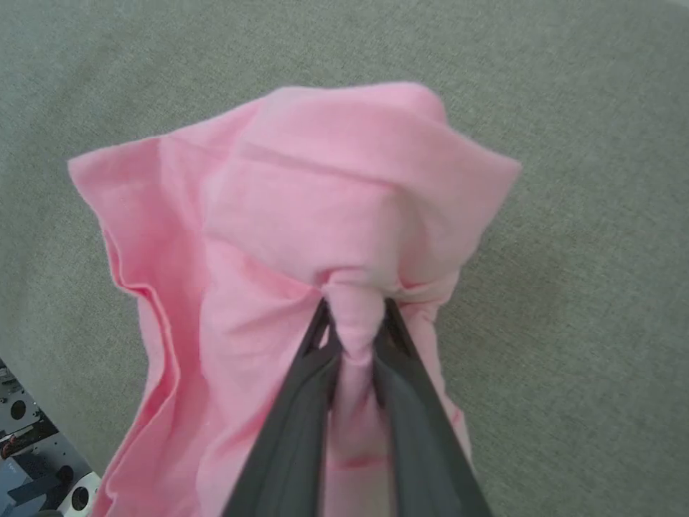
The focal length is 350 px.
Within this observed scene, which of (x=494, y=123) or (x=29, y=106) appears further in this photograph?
(x=29, y=106)

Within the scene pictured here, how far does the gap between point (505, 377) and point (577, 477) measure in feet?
0.179

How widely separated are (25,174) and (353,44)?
26.4cm

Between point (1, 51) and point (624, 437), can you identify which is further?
point (1, 51)

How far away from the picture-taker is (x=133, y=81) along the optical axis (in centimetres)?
25.9

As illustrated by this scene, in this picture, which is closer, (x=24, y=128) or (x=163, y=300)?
(x=163, y=300)

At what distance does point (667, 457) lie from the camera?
0.503 feet

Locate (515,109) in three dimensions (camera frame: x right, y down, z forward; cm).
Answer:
(10.3, -9.0, 20.8)

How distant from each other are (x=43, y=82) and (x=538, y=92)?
1.221 feet

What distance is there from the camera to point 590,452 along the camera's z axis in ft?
0.525

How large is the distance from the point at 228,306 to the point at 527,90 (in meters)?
0.214

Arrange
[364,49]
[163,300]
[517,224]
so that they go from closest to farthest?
[163,300] → [517,224] → [364,49]

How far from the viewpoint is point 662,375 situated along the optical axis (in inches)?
6.34

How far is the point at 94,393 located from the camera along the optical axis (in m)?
0.229

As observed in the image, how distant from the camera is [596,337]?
17.0 centimetres

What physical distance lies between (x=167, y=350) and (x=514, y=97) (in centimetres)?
23.1

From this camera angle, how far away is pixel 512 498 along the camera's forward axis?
0.163 meters

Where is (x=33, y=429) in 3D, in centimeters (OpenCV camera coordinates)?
(-41.7, 23.0, 46.9)

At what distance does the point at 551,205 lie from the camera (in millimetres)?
189

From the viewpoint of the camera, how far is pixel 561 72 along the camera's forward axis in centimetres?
21.3

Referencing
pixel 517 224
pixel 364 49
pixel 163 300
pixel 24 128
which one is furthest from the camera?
pixel 24 128

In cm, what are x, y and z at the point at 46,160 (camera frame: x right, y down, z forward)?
(-22.4, -7.4, 26.5)

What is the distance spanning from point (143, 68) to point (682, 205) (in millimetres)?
359
